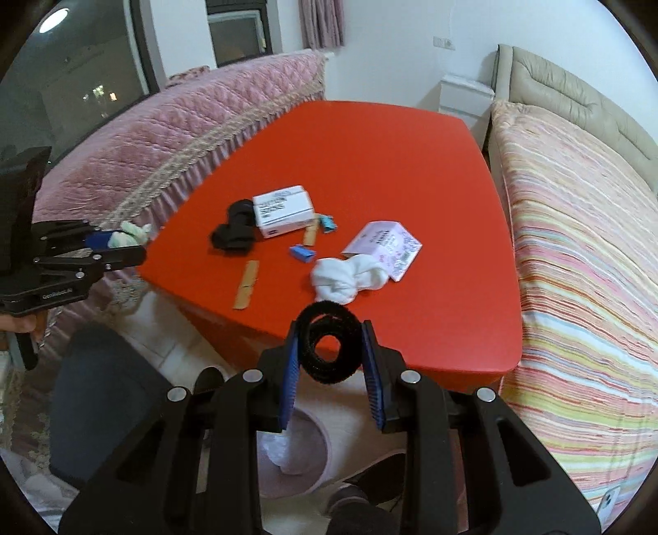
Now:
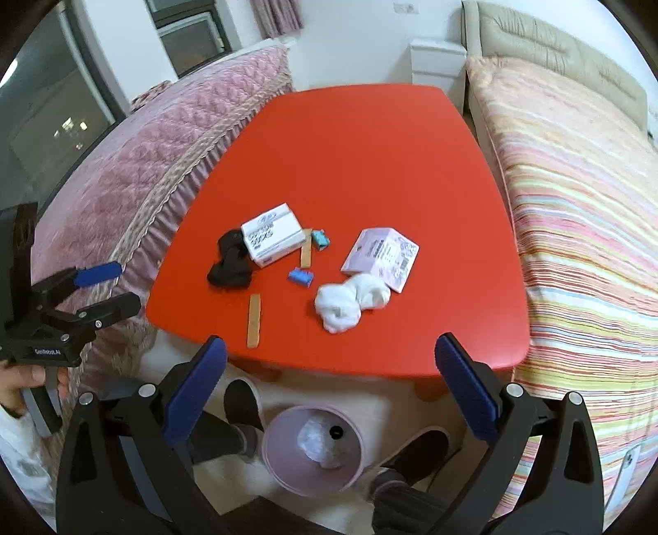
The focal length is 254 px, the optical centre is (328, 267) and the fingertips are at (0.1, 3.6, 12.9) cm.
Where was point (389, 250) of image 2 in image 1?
[392, 240]
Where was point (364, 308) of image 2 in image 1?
[361, 287]
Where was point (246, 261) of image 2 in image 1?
[252, 228]
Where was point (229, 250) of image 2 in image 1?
[237, 216]
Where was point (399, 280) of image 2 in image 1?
[398, 270]
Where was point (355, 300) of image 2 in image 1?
[353, 277]
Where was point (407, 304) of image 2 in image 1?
[403, 294]
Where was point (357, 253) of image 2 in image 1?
[361, 239]
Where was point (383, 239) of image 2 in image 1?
[388, 230]
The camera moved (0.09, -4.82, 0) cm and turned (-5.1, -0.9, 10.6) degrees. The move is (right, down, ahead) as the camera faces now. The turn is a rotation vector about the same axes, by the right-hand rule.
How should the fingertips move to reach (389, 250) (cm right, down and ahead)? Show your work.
Same point in image 1: (392, 240)
Lens distortion: small
Without the rotation = (392, 240) rotated by (5.1, 0.9, -10.6) degrees = (389, 205)
Parallax in y = 205 - 250 = -45 px
Pixels from centre = 205 - 267 = -62 px
Depth = (focal length · move down - pixels from centre · move ahead) / parallax = (254 · (-4.82) - (-62) · 0) / (-45) = (-1224.28 - 0) / (-45) = -1224.28 / (-45) = 27.2 cm
Right of the camera = (x - centre x) · depth / focal length = (389 - 328) · 27.2 / 254 = 6.5 cm
Down from the camera = (y - centre y) · depth / focal length = (250 - 267) · 27.2 / 254 = -1.8 cm
From the fingertips = (right, down, depth) - fingertips = (6.5, -1.8, 27.2) - (0.1, 3.6, 12.9) = (6.4, -5.4, 14.3) cm
Between the fingers? no
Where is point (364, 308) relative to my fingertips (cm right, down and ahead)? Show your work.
Same point in image 1: (361, 287)
Lens distortion: small
Without the rotation = (361, 287) rotated by (5.1, 0.9, -10.6) degrees = (366, 258)
Parallax in y = 258 - 308 = -50 px
Pixels from centre = 258 - 267 = -9 px
Depth = (focal length · move down - pixels from centre · move ahead) / parallax = (254 · (-4.82) - (-9) · 0) / (-50) = (-1224.28 - 0) / (-50) = -1224.28 / (-50) = 24.5 cm
Right of the camera = (x - centre x) · depth / focal length = (364 - 328) · 24.5 / 254 = 3.5 cm
Down from the camera = (y - centre y) · depth / focal length = (308 - 267) · 24.5 / 254 = 4.0 cm
From the fingertips = (right, down, depth) - fingertips = (3.5, 4.0, 24.5) - (0.1, 3.6, 12.9) = (3.4, 0.4, 11.6) cm
Between the fingers? no
